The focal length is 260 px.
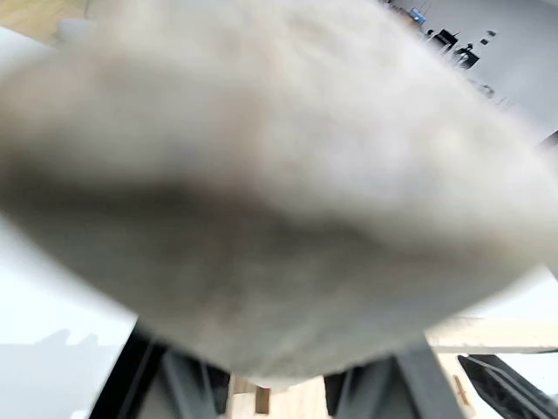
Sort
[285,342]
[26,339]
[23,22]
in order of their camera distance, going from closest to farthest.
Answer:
[285,342] → [26,339] → [23,22]

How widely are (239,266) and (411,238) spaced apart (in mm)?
25

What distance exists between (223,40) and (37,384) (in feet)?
0.783

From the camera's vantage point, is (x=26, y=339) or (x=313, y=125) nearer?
(x=313, y=125)

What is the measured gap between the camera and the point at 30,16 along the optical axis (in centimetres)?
37.8

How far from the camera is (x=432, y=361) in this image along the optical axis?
50mm

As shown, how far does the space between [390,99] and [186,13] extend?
0.028 metres

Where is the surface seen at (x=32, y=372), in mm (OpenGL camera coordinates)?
(-159, -101, -169)

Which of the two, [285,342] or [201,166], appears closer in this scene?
[201,166]

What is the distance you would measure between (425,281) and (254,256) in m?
0.026

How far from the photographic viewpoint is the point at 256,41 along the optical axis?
0.033m

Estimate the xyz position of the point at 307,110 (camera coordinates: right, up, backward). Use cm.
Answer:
(0.4, 1.3, -3.3)

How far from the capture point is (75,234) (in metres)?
0.035

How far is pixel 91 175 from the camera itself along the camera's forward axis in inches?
1.24

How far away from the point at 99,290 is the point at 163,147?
26 mm

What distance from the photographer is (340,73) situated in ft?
0.113

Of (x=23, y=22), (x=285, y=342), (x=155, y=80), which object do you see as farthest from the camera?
(x=23, y=22)

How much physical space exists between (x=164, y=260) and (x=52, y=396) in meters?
0.212

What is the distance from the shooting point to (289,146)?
33 mm

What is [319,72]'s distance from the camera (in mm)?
34

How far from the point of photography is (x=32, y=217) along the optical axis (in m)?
0.033

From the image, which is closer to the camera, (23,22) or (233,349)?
(233,349)

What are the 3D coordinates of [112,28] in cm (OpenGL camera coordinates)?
(-2.0, 2.2, -3.1)
